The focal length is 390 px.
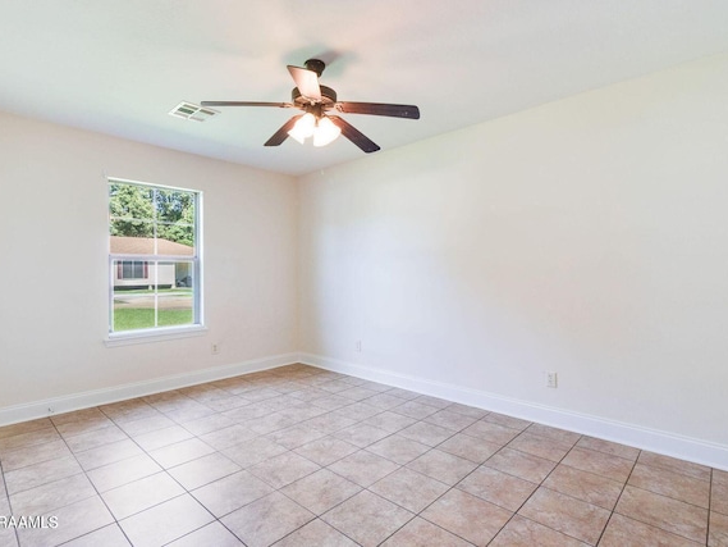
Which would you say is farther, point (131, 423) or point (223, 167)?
point (223, 167)

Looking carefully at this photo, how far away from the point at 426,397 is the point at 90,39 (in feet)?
12.4

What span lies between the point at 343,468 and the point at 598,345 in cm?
206

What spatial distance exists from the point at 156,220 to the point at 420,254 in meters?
2.83

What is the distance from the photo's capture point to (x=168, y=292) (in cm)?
426

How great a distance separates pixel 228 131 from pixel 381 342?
2.69 m

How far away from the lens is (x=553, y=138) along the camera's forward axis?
10.4 feet

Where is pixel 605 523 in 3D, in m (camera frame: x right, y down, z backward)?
(1.21, 1.25, -1.99)

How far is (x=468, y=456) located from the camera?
106 inches

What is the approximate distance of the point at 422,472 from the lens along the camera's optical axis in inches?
97.4

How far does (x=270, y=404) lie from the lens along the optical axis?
12.1ft

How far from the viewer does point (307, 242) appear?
17.4 ft

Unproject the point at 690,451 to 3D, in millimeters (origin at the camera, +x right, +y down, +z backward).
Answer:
(2130, 1164, -2616)

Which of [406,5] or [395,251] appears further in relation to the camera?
[395,251]

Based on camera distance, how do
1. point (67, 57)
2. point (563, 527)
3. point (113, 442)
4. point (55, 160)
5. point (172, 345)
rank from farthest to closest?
point (172, 345) > point (55, 160) > point (113, 442) > point (67, 57) > point (563, 527)

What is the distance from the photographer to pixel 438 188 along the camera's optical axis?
3882 millimetres

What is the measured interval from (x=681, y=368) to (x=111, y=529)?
348 centimetres

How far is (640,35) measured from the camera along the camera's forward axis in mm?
2264

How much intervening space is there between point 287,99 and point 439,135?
5.14 feet

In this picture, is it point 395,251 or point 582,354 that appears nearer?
point 582,354

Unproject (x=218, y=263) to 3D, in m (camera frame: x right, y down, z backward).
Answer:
(-1.73, -0.12, -4.57)

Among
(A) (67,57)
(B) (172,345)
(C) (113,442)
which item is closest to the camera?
(A) (67,57)

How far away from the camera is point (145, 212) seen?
13.3ft
